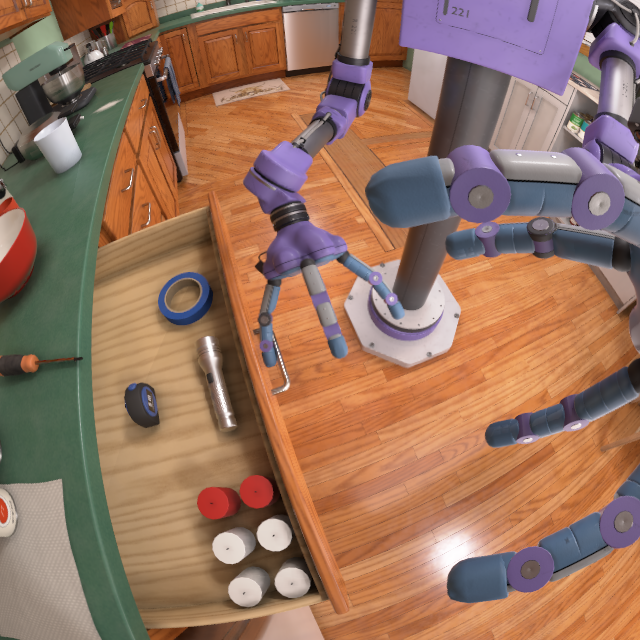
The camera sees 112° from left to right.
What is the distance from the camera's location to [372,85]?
2.774 metres

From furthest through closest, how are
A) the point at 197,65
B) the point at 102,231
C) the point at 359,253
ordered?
the point at 197,65 > the point at 359,253 > the point at 102,231

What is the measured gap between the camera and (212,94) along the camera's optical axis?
110.29 inches

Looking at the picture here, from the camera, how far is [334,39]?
2.601 m

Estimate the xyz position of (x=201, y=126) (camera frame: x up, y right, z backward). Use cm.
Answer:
(170.2, -104.2, -241.5)

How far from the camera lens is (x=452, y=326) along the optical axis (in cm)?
136.9

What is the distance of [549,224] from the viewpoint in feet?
0.587

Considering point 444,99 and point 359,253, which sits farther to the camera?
point 359,253

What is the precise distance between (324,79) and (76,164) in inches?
124.43

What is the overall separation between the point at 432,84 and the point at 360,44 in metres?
2.284

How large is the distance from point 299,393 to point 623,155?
125.7 cm

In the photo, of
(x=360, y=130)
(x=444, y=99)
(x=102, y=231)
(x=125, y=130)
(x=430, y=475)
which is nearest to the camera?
(x=444, y=99)

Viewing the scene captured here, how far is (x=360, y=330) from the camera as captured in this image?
137.1cm

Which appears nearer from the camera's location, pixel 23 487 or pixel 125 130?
pixel 23 487

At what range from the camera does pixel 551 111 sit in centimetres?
137.6

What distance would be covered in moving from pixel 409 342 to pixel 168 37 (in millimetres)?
3365

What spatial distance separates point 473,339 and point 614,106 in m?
1.198

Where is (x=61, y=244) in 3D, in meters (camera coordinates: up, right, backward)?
(0.152, -0.520, -0.506)

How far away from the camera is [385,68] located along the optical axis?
309.4cm

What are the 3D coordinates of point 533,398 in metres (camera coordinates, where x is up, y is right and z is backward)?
(-0.353, 0.960, -1.233)

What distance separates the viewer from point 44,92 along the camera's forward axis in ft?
2.588

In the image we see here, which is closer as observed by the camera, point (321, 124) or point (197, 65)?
point (321, 124)

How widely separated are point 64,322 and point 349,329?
3.755 feet
